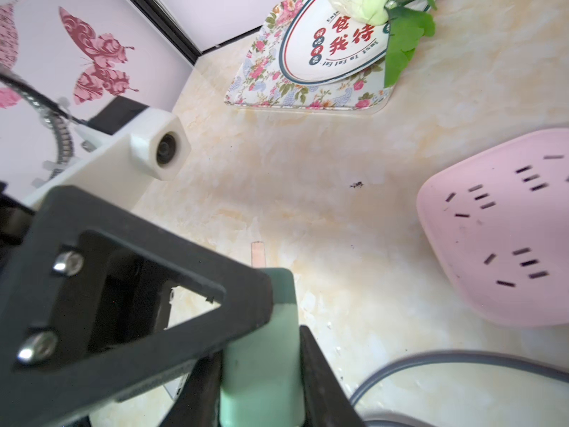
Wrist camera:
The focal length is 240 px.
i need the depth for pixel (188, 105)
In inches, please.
21 inches from the camera.

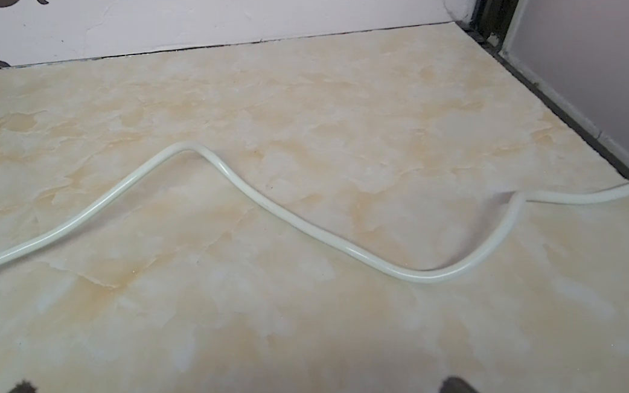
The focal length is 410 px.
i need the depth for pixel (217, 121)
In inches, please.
12 inches from the camera.

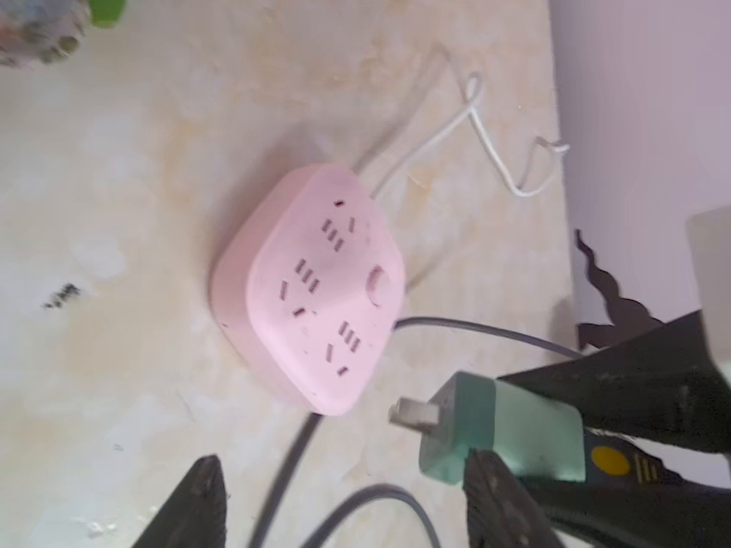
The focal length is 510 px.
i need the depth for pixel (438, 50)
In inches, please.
15 inches from the camera.

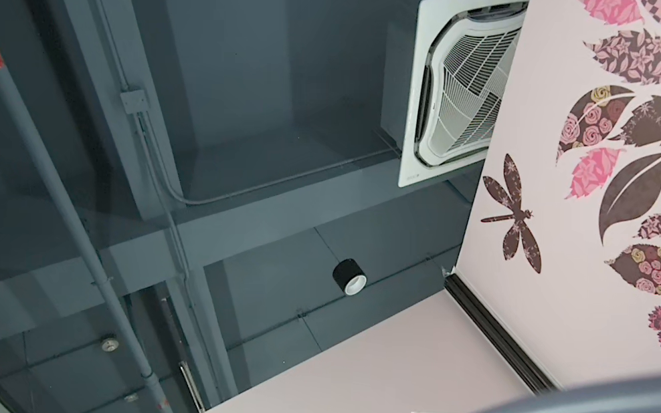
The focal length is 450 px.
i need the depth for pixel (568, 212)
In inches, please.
28 inches from the camera.

